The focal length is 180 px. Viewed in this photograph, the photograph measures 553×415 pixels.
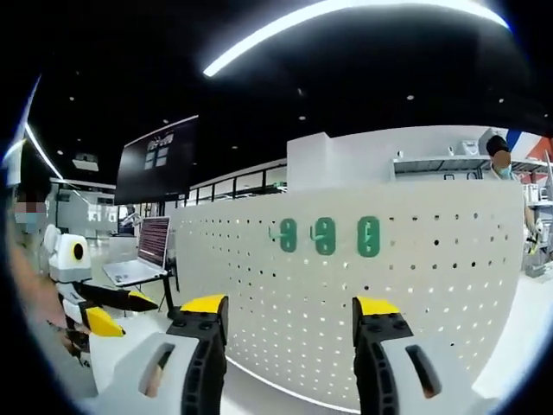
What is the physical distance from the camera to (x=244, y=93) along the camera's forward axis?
6.914ft

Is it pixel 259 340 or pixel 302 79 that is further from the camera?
pixel 302 79

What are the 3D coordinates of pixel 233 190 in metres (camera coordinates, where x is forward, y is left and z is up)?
(4.629, 1.360, 0.559)

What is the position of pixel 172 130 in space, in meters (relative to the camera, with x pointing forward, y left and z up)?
(0.627, 0.493, 0.353)

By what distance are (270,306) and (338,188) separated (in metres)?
0.198

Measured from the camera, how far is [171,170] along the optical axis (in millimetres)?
606

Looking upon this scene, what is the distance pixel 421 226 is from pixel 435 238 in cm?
2.2

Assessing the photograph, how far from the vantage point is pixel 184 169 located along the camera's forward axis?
594 millimetres

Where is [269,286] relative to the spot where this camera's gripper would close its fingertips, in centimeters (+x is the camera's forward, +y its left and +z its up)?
(12.8, 3.6, -5.5)

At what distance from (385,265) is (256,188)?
4.233 meters

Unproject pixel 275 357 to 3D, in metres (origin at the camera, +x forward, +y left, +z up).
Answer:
(0.242, 0.018, -0.251)

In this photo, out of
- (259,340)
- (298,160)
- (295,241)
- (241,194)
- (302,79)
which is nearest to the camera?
(295,241)

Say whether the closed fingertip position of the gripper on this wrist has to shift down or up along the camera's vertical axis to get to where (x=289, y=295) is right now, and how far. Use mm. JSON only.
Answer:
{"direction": "down", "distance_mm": 61}

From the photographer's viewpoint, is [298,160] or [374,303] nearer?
[374,303]

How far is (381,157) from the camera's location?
2.311 meters

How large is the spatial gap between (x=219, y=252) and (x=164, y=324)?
1.277 feet

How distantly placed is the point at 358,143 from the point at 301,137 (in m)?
0.982

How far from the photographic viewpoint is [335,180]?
2.702m

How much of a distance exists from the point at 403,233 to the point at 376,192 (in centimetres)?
5.4

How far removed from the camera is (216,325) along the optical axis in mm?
68

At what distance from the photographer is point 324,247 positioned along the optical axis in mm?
212

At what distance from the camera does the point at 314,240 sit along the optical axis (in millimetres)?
221

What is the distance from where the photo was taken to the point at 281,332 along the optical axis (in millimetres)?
239

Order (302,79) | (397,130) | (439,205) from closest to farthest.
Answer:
1. (439,205)
2. (302,79)
3. (397,130)

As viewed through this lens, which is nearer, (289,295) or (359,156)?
(289,295)

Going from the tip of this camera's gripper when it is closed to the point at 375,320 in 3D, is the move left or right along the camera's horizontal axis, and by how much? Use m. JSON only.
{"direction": "right", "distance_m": 0.032}

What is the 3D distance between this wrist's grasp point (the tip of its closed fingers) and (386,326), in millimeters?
75
